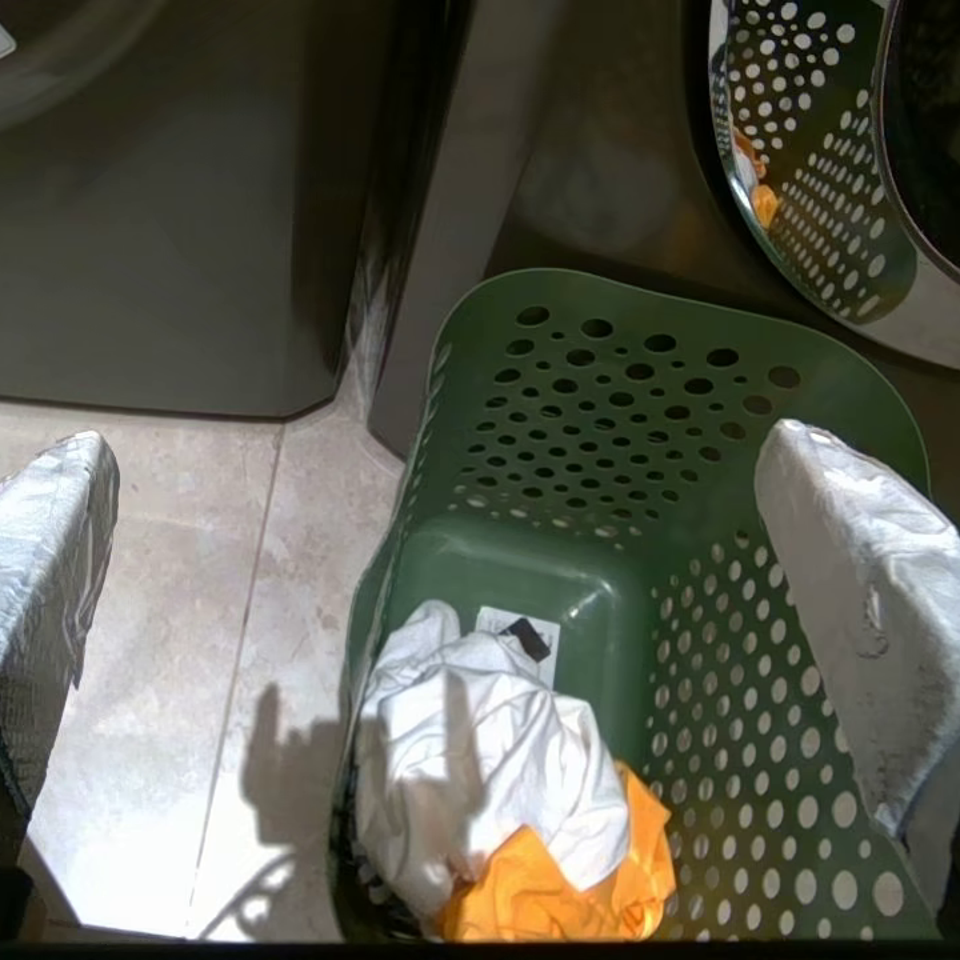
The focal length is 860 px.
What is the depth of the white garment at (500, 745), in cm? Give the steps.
Actual size ≈ 15.6 cm
Edge pixels: (359, 773), (596, 727)
Size in pixels = √((596 − 359)² + (773 − 727)²) = 241 px
Depth = focal length × actual size / size in pixels = 860 × 15.6 / 241 = 55.7 cm
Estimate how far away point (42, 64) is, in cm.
43.8
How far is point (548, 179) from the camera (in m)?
0.432
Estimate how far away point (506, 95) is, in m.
0.402
